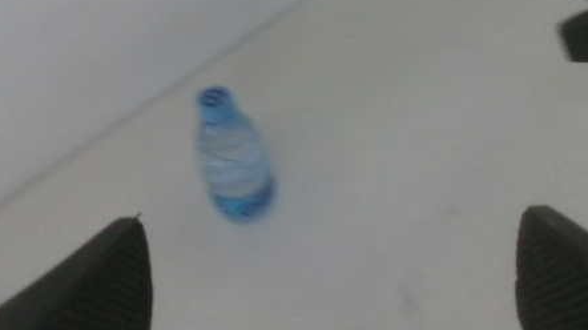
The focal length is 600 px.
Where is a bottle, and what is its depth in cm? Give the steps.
Location: (230, 147)
Edge pixels: (199, 164), (263, 143)
Size in pixels = sqrt((263 - 199)**2 + (164 - 143)**2) = 67 px
Actual size ~ 5.8 cm
Distance from the camera = focal length * actual size / size in pixels = 600 * 5.8 / 67 = 51.9 cm
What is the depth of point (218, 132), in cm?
49.8
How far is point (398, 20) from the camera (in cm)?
78.2
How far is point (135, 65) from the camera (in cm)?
66.7
